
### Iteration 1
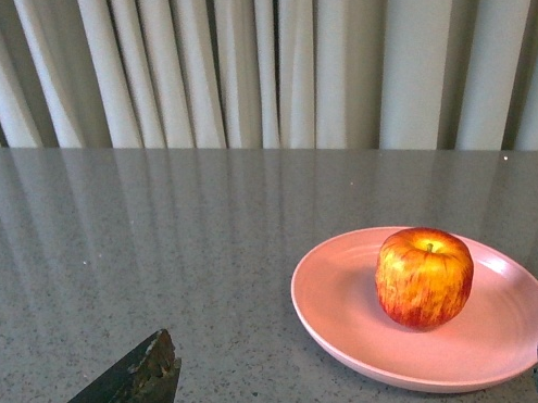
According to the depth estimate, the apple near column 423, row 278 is 28.9 cm from the camera.
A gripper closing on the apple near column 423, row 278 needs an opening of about 6.6 cm.

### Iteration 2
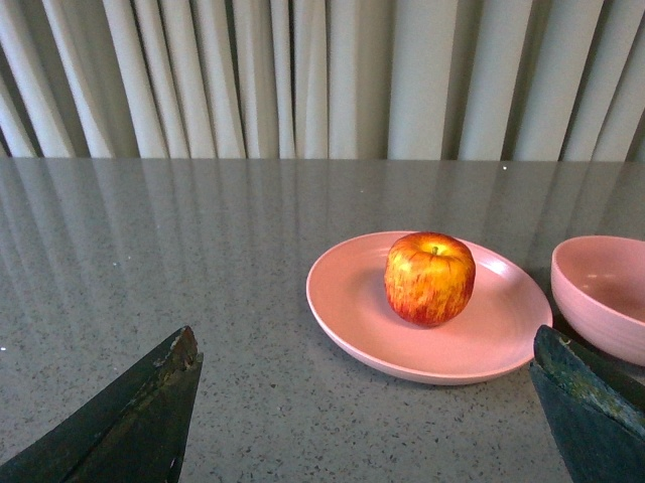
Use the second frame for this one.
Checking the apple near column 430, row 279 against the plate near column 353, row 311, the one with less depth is the apple.
